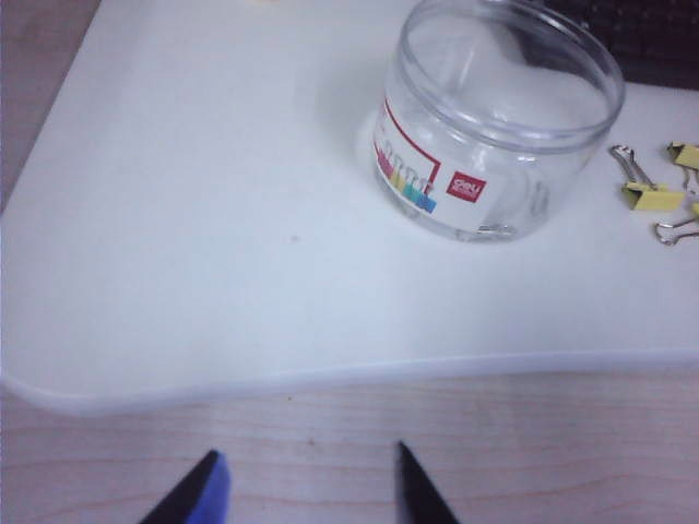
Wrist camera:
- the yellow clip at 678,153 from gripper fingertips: 29.5 centimetres
